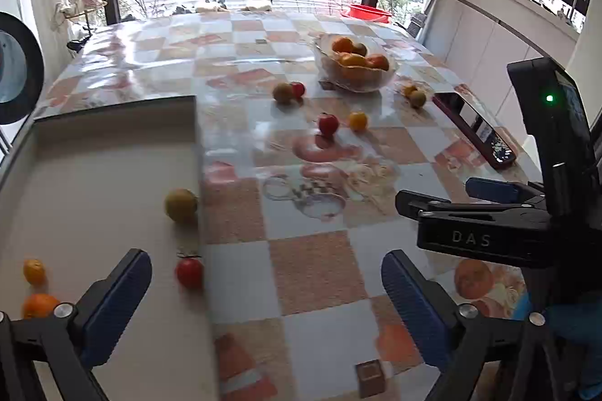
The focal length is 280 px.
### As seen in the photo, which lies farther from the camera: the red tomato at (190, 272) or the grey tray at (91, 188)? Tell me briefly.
My answer is the grey tray.

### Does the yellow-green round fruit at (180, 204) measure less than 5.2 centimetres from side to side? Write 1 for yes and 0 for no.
1

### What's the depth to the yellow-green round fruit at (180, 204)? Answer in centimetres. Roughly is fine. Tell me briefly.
It's 20 centimetres away.

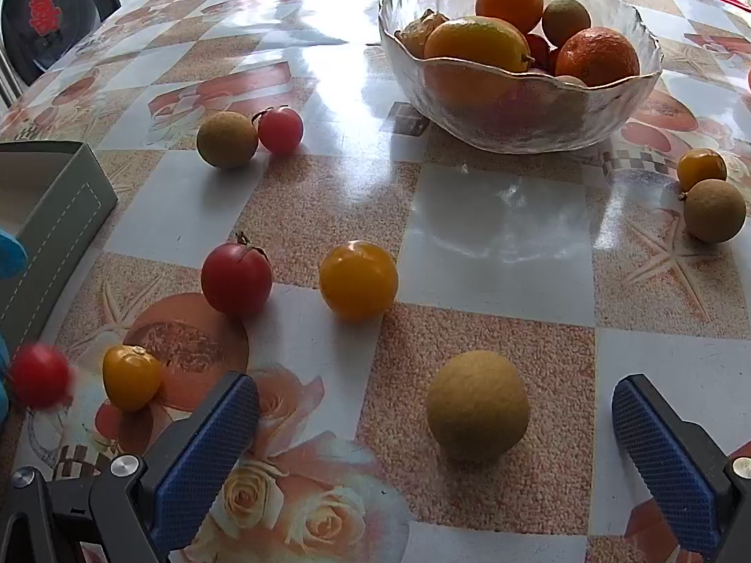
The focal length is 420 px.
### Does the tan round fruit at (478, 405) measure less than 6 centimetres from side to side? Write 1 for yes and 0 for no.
1

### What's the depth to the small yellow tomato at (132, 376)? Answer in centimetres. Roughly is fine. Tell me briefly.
It's 10 centimetres away.

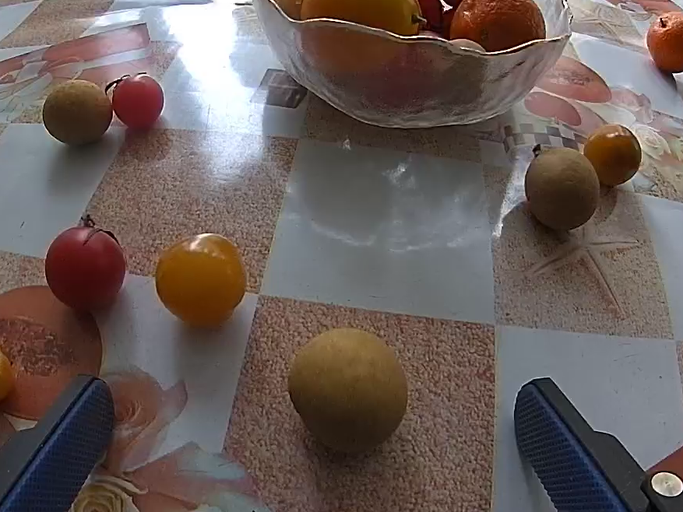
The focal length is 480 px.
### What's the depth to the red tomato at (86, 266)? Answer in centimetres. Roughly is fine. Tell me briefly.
It's 12 centimetres away.

